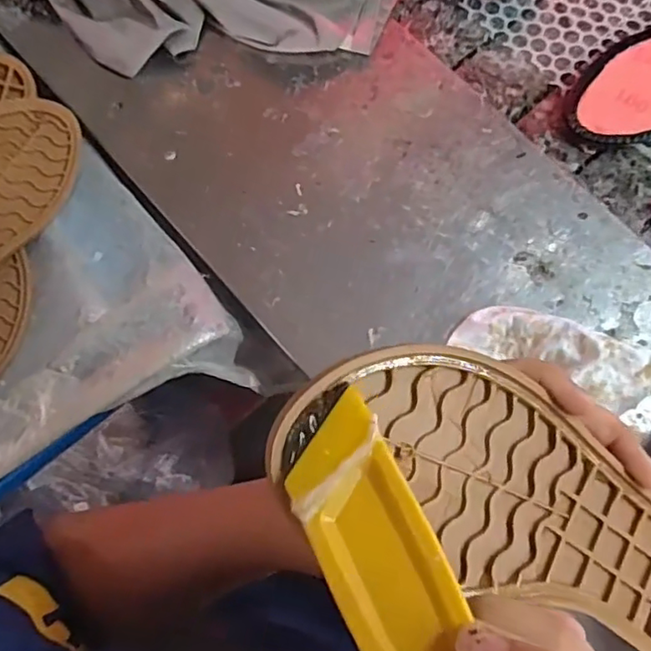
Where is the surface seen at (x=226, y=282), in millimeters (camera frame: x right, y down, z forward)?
(-68, -30, 414)

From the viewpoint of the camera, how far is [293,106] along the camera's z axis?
0.445 meters

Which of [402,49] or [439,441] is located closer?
[439,441]

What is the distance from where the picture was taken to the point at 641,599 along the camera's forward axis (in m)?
0.242

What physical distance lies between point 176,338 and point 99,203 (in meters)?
0.124

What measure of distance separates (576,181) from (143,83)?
0.335 meters

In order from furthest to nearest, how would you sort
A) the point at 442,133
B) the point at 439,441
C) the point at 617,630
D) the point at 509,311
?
the point at 442,133 > the point at 509,311 > the point at 617,630 > the point at 439,441

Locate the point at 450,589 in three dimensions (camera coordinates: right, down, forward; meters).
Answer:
(0.034, 0.070, 0.160)

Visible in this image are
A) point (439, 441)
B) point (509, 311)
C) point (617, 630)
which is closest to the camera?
point (439, 441)

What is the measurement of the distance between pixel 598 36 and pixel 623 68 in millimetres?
43

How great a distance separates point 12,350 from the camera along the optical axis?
0.423m

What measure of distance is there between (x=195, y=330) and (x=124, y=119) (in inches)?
7.09

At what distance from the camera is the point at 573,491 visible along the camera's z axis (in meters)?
0.232

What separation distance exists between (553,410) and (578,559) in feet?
0.197

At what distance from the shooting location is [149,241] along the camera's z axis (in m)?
0.426

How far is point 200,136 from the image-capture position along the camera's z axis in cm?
44.2

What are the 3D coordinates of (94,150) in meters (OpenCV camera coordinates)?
(-0.170, -0.130, 0.442)

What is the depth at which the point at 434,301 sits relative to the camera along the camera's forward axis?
403 mm

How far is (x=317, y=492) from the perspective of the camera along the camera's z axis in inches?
6.89

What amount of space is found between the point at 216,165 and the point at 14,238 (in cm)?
14.8

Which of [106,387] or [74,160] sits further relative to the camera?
[74,160]

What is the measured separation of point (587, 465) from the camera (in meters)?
0.234

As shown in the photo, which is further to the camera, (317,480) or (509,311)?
(509,311)
